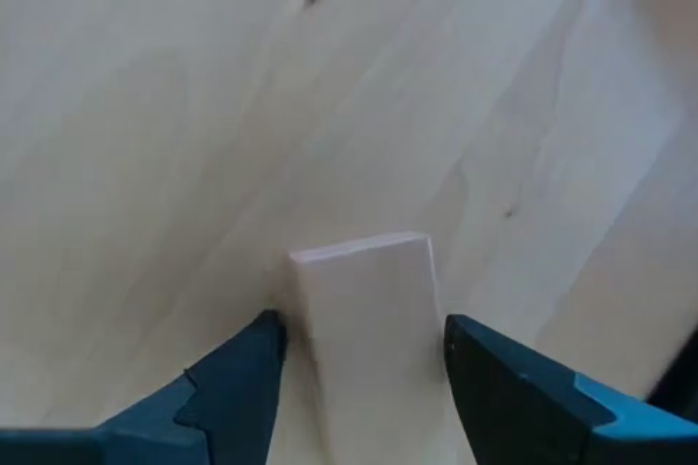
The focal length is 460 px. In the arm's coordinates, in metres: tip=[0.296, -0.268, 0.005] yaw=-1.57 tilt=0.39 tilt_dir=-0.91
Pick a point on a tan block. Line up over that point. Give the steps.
Tan block: pixel (368, 338)
Where the gripper would land: (355, 338)
Offset right in the picture ≈ 0.000 m
Offset up in the picture ≈ 0.002 m
Picture right, in the arm's axes = (cos(yaw), sin(yaw)) = (cos(-1.57), sin(-1.57)) = (0.001, -1.000)
Picture up, in the arm's axes = (-sin(yaw), cos(yaw)) = (1.000, 0.001)
Move = offset right × picture right + offset up × picture up = 0.000 × (0.001, -1.000) + 0.002 × (1.000, 0.001) = (0.002, 0.000) m
Goal = tip + move = (0.296, -0.268) + (0.002, 0.000) = (0.298, -0.268) m
Distance to move = √(0.002² + 0.000²) = 0.002 m
Lined up already (within 0.02 m)? 0.002 < 0.02, so yes
